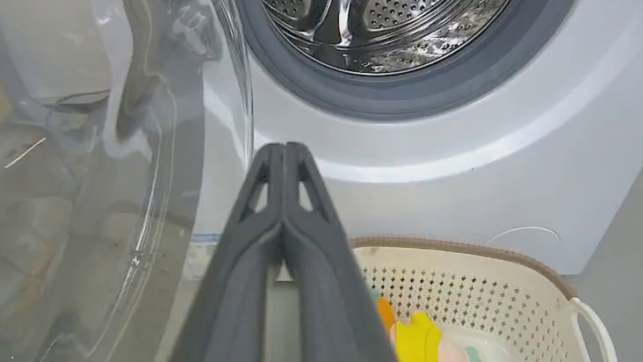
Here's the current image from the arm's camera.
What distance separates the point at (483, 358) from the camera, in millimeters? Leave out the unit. 625
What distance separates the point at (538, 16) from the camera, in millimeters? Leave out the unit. 426
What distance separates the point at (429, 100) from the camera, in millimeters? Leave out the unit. 492
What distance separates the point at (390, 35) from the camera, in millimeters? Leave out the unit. 802
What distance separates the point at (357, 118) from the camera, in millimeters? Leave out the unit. 508
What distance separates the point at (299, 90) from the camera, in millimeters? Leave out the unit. 481
